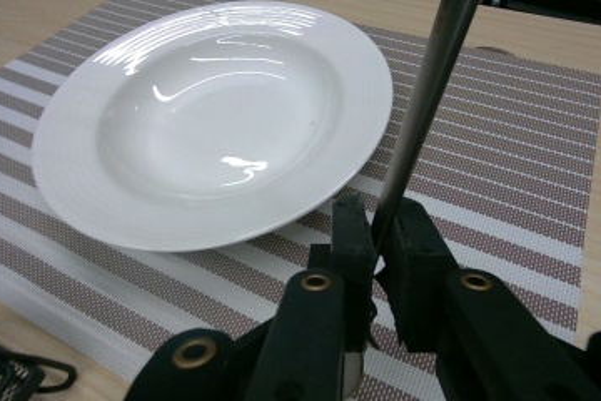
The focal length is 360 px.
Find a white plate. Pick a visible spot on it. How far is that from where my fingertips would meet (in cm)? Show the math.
Where the fingertips would meet: pixel (370, 221), depth ~ 11.2 cm
White plate: pixel (214, 126), depth ~ 24.5 cm
Ahead = object depth - fingertip depth = 24.5 - 11.2 = 13.3 cm
Right of the fingertips ~ -9.5 cm
Down from the fingertips ~ -5.7 cm
Distance = sqrt(ahead**2 + right**2 + down**2) = sqrt(13.3**2 + (-9.5)**2 + (-5.7)**2) = 17.3 cm
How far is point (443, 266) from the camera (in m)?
0.07
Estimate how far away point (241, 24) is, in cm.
27.0
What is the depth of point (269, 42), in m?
0.27
